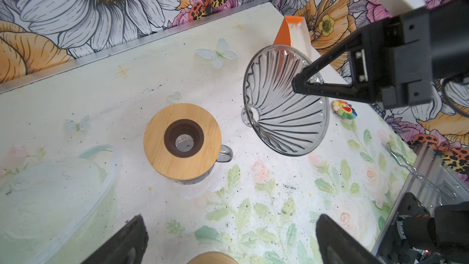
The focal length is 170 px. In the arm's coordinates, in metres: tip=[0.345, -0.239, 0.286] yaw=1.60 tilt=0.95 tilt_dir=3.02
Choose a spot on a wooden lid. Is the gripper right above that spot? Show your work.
Wooden lid: pixel (182, 141)
Where the gripper would land: (200, 223)
Error right in the picture: about -0.044 m
Error up in the picture: about 0.116 m
Picture right, in the arm's axes = (cos(yaw), sin(yaw)) = (cos(1.60), sin(1.60)) = (-0.029, 1.000)
Picture up, in the arm's axes = (-sin(yaw), cos(yaw)) = (-1.000, -0.029)
Move = error right * picture right + error up * picture up = -0.044 * (-0.029, 1.000) + 0.116 * (-1.000, -0.029) = (-0.115, -0.047) m
Target = tip + move = (0.345, -0.239) + (-0.115, -0.047) = (0.230, -0.286) m
Distance to move = sqrt((-0.115)^2 + (-0.047)^2) = 0.124 m
Lined up (within 0.02 m)? 0.124 >= 0.02, so no
